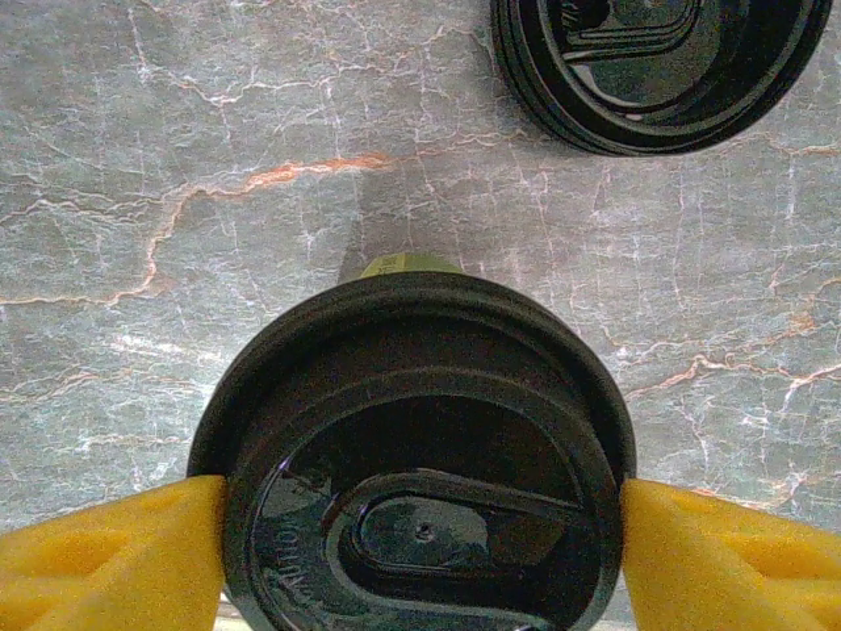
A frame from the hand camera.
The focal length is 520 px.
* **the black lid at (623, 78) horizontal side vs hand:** Right.
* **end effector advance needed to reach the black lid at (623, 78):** 4.1 inches.
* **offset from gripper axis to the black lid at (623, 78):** Right: 2.4 inches; up: 2.7 inches.
